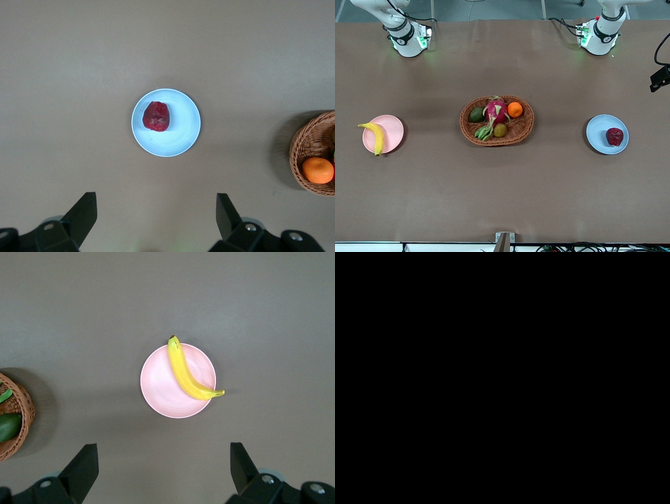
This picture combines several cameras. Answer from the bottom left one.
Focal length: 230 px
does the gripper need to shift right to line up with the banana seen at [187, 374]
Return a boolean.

True

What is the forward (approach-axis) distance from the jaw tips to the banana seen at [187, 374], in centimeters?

41.0

